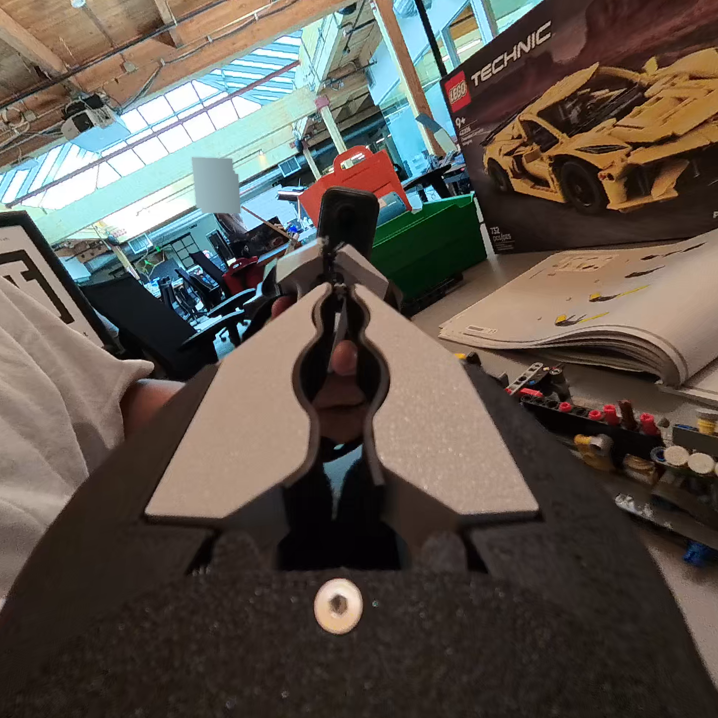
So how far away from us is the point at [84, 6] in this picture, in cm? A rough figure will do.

330

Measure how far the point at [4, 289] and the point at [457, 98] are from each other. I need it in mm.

563

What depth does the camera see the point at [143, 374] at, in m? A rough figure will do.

0.44

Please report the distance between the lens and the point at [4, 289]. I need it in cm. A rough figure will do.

34

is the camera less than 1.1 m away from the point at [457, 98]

yes

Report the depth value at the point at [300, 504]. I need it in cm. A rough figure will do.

8

